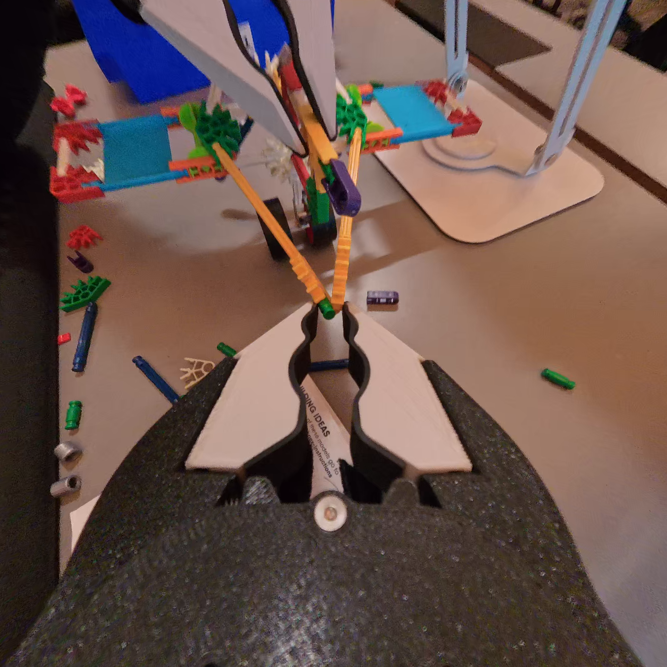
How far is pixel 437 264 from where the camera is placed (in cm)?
22.6

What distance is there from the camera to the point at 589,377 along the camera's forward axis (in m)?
0.18

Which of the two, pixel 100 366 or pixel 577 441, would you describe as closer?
pixel 577 441

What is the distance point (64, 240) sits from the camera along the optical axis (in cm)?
25.2

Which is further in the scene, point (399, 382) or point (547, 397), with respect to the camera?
point (547, 397)

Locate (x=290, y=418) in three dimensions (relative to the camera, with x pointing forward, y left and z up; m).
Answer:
(0.074, 0.011, -0.022)

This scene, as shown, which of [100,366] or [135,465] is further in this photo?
[100,366]

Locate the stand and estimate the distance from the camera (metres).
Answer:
(512, 171), 0.264 metres

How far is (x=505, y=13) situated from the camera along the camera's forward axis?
1.369ft

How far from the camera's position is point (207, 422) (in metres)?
0.07

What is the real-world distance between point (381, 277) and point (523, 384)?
0.402 feet

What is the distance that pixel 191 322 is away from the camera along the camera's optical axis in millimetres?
211

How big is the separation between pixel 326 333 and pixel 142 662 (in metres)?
0.17

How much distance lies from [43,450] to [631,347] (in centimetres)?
38.0

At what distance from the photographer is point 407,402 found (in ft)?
0.26

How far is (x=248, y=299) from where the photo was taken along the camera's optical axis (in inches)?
8.59

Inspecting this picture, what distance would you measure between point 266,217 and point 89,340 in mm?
169

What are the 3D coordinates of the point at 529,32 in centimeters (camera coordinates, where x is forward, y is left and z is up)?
(39.0, -27.3, 42.0)
